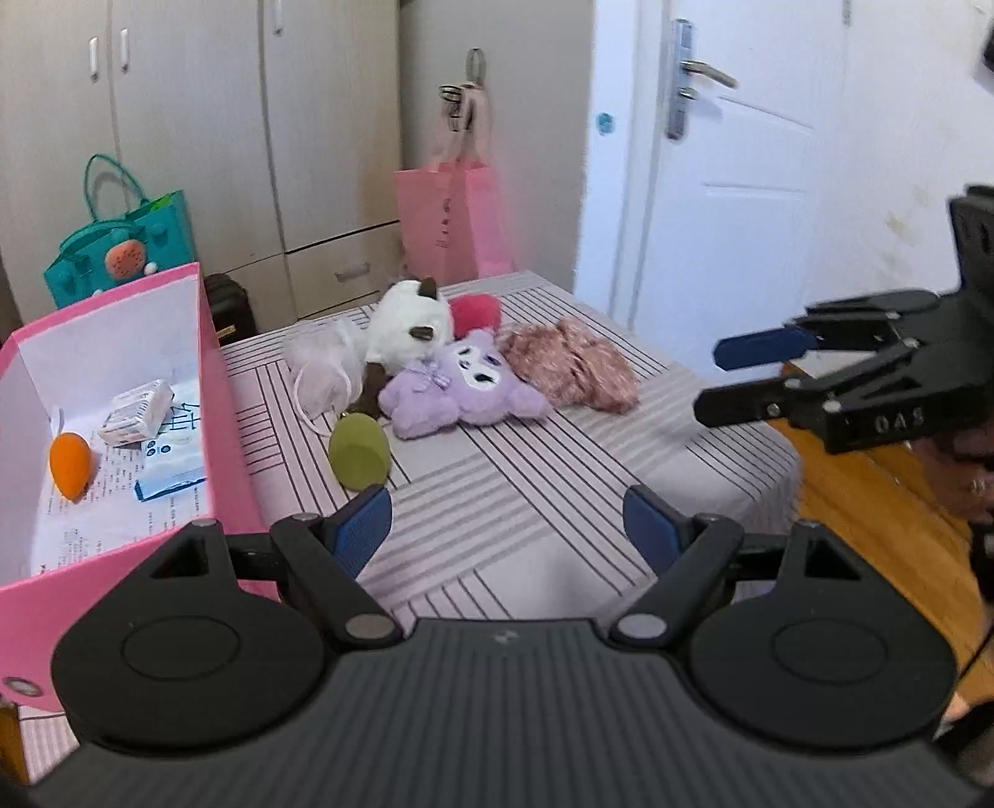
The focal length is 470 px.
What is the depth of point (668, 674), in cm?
4.8
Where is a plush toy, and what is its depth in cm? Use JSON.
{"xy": [467, 383], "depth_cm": 32.5}
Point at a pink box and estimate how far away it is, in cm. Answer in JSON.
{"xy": [146, 329], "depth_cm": 30.9}
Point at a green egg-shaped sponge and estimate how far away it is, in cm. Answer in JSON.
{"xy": [357, 444], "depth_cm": 26.7}
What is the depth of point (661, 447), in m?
0.327
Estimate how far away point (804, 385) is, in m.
0.157
